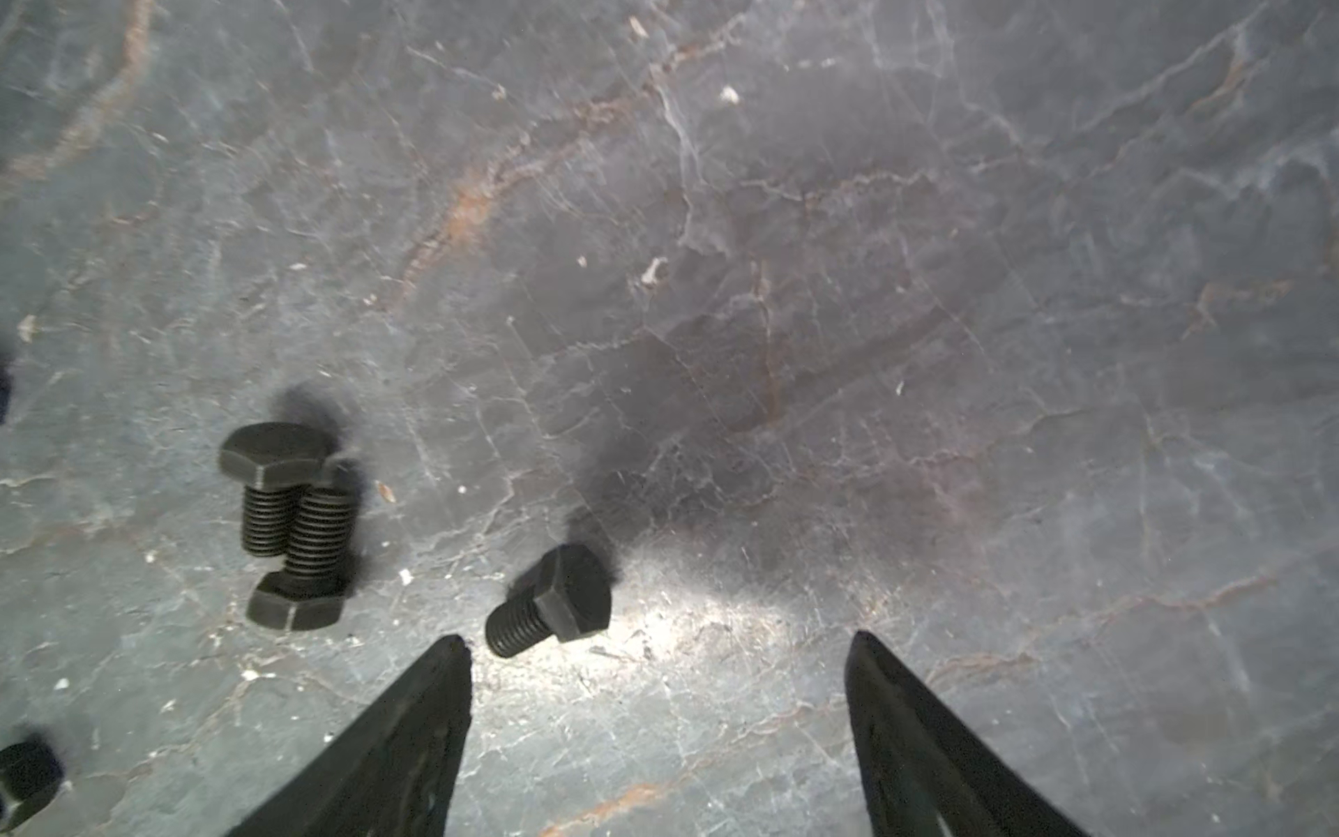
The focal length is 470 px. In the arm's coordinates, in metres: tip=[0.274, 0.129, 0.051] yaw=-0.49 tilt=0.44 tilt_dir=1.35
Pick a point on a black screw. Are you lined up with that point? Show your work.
Black screw: pixel (551, 602)
Spot straight below the gripper: (670, 581)
Offset right in the picture ≈ -0.027 m
Offset up in the picture ≈ 0.002 m
Picture right, in the arm's axes = (cos(yaw), sin(yaw)) = (cos(-0.49), sin(-0.49)) = (0.882, -0.471)
Picture up, in the arm's axes = (-sin(yaw), cos(yaw)) = (0.471, 0.882)
Move = offset right × picture right + offset up × picture up = -0.027 × (0.882, -0.471) + 0.002 × (0.471, 0.882) = (-0.023, 0.014) m
New position = tip + move = (0.274, 0.129) + (-0.023, 0.014) = (0.251, 0.143) m
Length of the move = √((-0.023)² + 0.014²) = 0.027 m
Lined up (within 0.02 m)? 0.027 ≥ 0.02, so no
